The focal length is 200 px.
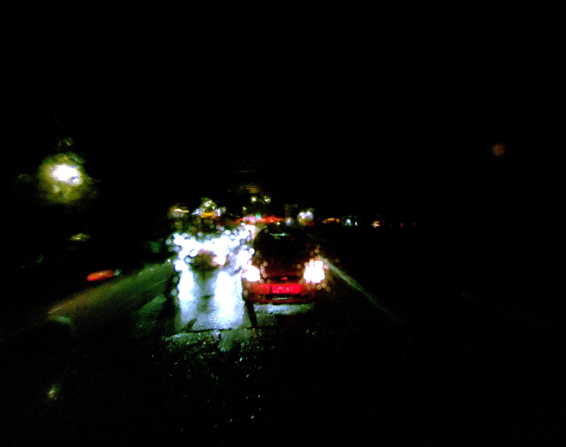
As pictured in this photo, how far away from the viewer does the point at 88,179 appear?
12310 mm

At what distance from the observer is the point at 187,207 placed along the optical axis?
83.1ft

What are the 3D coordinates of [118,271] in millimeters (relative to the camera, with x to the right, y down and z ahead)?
(-2457, 685, 2952)

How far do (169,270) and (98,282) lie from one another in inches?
64.0

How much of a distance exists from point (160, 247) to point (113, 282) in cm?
157

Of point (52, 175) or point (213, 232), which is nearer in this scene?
point (213, 232)

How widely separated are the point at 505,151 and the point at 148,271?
19.1 ft

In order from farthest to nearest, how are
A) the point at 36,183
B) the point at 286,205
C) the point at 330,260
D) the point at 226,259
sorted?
the point at 286,205
the point at 36,183
the point at 226,259
the point at 330,260

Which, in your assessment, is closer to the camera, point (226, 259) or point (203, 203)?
point (226, 259)

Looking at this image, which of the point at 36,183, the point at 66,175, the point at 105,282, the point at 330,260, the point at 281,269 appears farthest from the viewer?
the point at 66,175

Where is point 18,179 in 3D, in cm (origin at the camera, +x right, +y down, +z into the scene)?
(-1199, -211, 898)

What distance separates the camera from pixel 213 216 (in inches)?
748

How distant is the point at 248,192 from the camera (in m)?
21.5

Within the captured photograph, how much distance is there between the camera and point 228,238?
948cm

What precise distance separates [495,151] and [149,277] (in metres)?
5.72

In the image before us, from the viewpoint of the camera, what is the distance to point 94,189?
12697mm

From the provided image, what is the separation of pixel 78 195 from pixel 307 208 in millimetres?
54271

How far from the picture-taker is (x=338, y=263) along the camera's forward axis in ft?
23.5

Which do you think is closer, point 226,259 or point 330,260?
point 330,260

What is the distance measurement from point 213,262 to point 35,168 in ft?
33.3

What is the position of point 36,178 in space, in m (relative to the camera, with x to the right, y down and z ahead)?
(-11.99, -2.27, 9.62)

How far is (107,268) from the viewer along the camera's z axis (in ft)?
9.87

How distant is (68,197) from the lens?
1108cm
